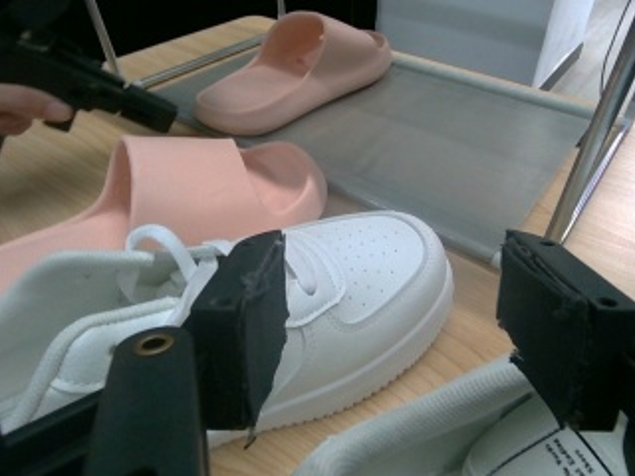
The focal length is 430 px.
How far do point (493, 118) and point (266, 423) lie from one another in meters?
0.366

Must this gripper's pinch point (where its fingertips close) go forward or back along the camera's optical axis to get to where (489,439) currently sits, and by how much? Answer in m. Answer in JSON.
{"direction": "forward", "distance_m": 0.048}

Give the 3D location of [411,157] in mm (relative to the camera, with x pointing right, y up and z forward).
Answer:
(85, 72, 381)

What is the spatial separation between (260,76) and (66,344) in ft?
1.223

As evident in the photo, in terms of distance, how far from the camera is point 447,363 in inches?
9.27

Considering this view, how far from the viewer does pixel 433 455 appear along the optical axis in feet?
0.512

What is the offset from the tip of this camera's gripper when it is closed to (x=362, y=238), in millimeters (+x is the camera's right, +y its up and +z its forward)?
(5, 6, 116)

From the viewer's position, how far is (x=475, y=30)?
1.628 m

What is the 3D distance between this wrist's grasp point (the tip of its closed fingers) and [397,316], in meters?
0.102

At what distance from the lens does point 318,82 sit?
0.437 meters

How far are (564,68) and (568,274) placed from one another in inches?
89.80

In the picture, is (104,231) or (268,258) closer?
(268,258)

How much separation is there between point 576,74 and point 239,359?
2.354 meters

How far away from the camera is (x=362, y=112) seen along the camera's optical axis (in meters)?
0.446

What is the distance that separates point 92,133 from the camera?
1.483 feet

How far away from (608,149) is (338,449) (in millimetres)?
382

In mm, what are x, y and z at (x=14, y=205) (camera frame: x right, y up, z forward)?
(-244, 27, 371)

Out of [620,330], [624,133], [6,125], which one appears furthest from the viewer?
[624,133]

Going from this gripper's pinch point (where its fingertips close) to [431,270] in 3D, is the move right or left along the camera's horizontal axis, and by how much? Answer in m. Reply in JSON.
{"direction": "right", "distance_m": 0.040}

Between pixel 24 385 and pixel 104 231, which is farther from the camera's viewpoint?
pixel 104 231

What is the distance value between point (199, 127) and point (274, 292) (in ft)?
1.274

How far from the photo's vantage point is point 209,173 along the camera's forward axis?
0.274 m

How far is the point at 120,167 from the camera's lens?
0.288m

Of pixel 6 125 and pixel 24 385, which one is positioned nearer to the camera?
pixel 24 385

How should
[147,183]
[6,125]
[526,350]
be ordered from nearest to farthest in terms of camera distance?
[526,350]
[147,183]
[6,125]

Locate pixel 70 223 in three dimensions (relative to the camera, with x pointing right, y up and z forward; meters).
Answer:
(-0.164, 0.010, 0.302)

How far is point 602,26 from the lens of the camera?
2342mm
